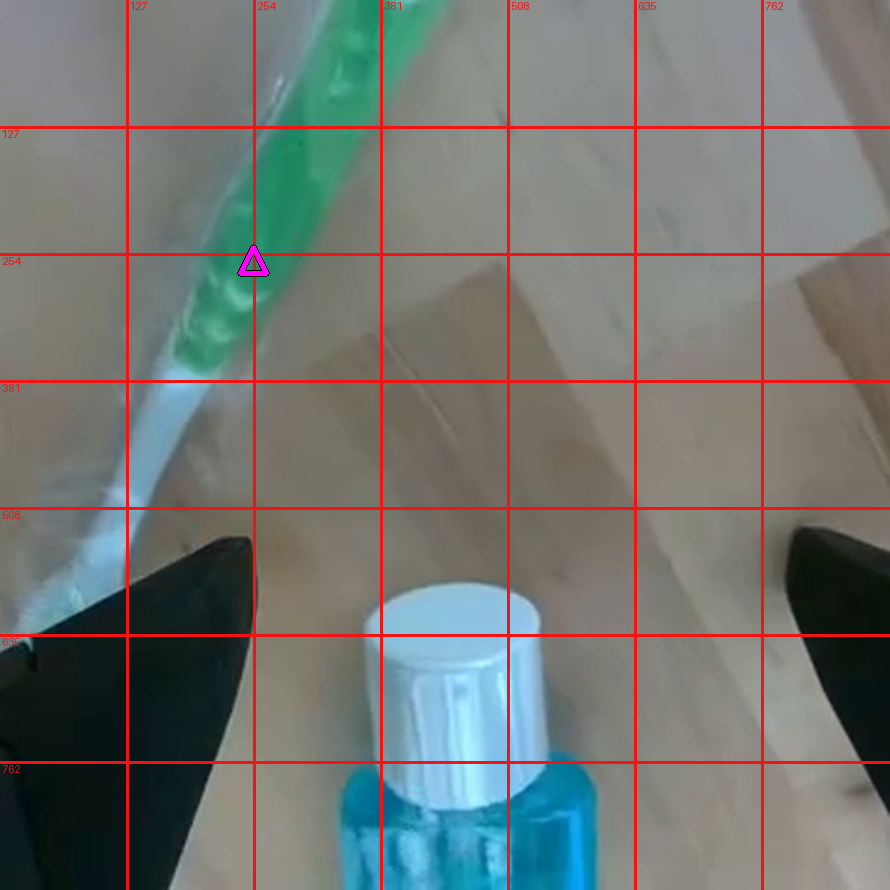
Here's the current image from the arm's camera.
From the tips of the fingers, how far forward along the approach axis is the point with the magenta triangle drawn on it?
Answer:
About 0.9 centimetres.
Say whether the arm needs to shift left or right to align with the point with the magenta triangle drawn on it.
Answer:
Left.
